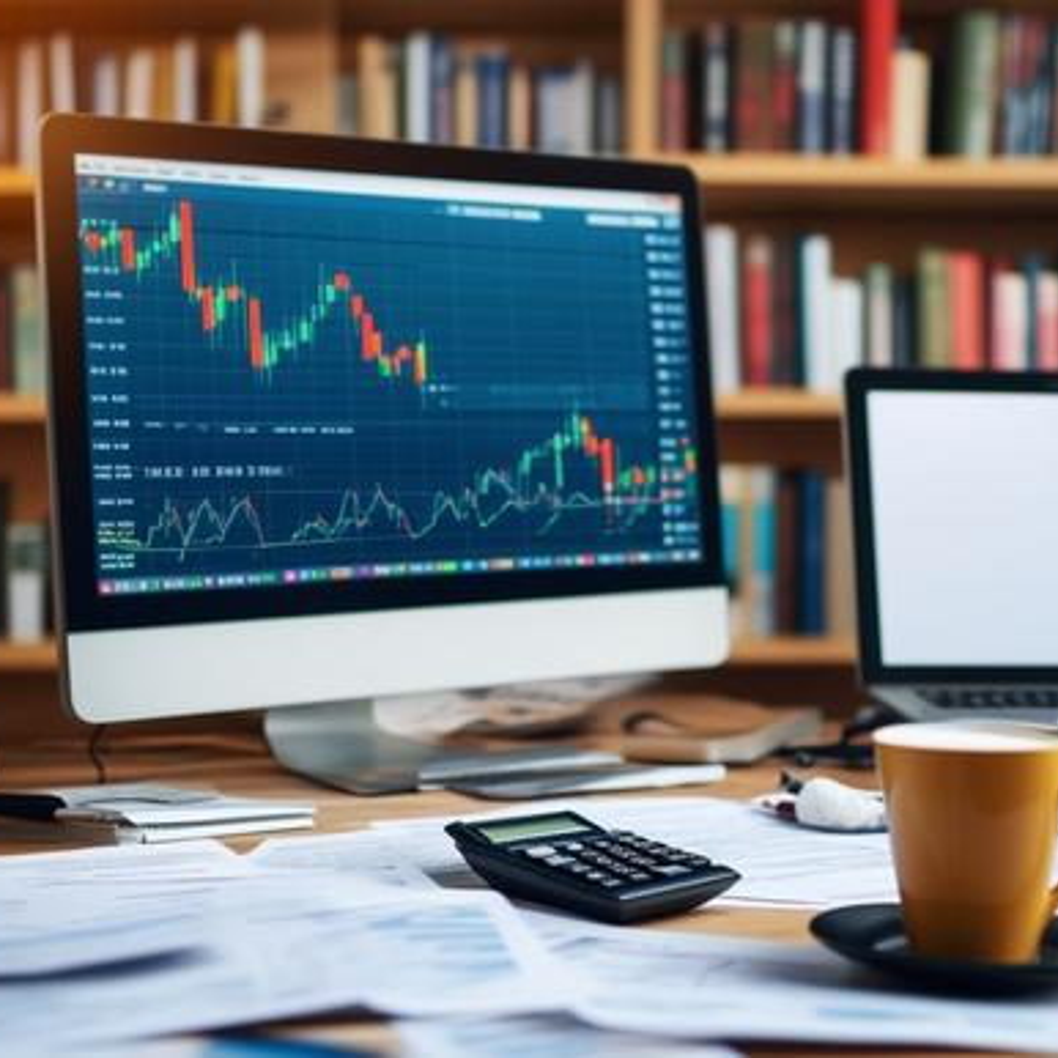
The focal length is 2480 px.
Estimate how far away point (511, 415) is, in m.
1.668
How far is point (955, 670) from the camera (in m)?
1.809
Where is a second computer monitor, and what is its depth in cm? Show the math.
Pixel: (368, 420)
Endpoints: (56, 382), (714, 459)
Apparent size = sqrt((714 - 56)^2 + (459 - 382)^2) = 662 px
Real size: about 42.9 cm
Depth = focal length * real size / apparent size = 2480 * 42.9 / 662 = 160.7 cm
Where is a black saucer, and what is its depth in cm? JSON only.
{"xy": [968, 974], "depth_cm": 115.0}
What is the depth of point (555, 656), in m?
1.670
